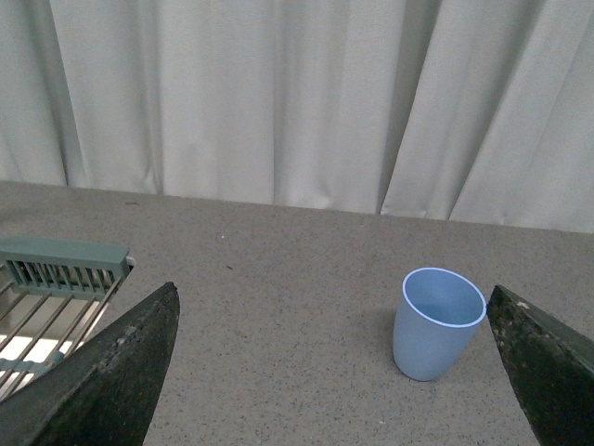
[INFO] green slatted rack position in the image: (56, 280)
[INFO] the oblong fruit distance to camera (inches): no oblong fruit in view
